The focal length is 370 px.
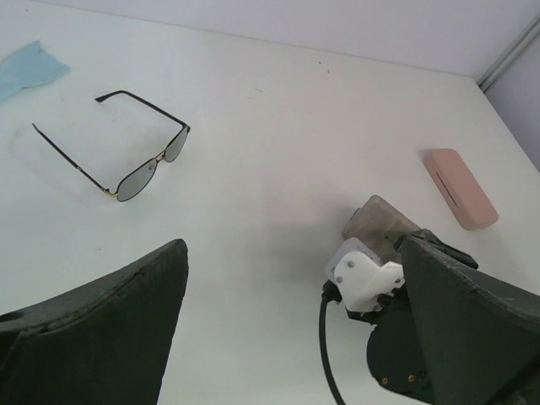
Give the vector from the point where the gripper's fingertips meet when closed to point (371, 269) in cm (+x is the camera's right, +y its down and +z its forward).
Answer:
(7.9, 4.0, 16.2)

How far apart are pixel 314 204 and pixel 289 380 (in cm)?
24.1

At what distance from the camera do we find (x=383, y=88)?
76.7 centimetres

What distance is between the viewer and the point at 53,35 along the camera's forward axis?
1.900ft

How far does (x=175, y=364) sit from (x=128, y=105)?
1.199 ft

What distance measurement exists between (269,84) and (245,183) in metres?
0.236

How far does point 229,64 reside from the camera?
66.2 centimetres

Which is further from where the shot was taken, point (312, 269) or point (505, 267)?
point (505, 267)

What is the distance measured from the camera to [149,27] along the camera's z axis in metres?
0.656

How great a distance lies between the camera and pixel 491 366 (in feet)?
0.253

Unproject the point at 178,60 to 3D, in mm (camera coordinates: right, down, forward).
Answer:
(-153, -239, 628)

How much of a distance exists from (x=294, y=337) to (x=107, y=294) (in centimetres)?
35.7

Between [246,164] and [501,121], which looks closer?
[246,164]

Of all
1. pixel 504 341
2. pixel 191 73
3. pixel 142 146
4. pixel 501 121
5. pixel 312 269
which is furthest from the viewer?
pixel 501 121

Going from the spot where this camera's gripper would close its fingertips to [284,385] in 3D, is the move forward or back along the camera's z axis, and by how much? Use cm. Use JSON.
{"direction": "forward", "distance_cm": 23.6}

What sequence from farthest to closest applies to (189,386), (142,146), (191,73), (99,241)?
1. (191,73)
2. (142,146)
3. (99,241)
4. (189,386)

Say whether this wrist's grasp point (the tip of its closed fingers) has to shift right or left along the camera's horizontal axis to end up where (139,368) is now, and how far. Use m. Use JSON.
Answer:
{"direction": "left", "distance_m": 0.047}

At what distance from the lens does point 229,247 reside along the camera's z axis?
1.503 ft

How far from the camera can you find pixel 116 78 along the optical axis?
0.565 meters

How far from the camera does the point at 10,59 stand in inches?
20.39

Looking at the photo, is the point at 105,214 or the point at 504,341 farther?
the point at 105,214

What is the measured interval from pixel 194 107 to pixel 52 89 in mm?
188

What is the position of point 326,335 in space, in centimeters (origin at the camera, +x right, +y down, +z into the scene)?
(6.7, 15.8, 42.8)

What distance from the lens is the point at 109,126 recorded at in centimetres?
51.2

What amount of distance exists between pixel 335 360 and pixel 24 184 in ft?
1.341

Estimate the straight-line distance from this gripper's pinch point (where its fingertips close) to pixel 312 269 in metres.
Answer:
0.334

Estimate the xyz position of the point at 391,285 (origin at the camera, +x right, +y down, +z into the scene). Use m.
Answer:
(0.112, 0.076, 0.324)
